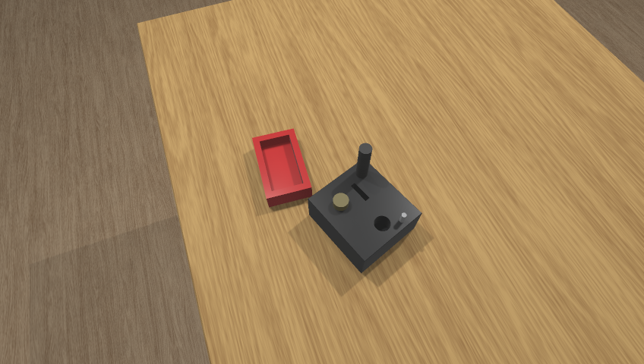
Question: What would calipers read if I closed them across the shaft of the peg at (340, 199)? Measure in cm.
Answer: 1.8 cm.

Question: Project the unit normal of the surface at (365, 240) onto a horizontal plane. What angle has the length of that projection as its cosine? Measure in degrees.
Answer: 90 degrees.

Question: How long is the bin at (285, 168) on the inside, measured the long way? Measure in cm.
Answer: 7.9 cm.

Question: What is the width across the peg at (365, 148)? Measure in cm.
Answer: 1.5 cm.

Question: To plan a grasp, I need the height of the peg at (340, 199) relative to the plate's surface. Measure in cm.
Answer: 1.0 cm.

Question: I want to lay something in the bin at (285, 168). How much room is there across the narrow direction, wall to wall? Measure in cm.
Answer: 4.1 cm.

